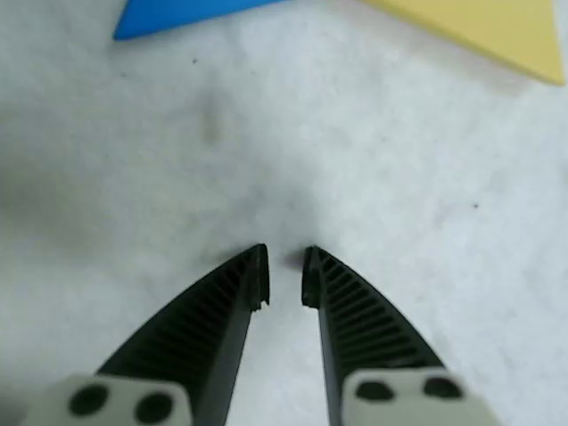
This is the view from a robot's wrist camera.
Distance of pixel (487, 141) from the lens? Looks like 112 millimeters.
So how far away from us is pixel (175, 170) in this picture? Approximately 113 millimeters.
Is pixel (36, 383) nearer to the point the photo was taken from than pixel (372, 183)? No.
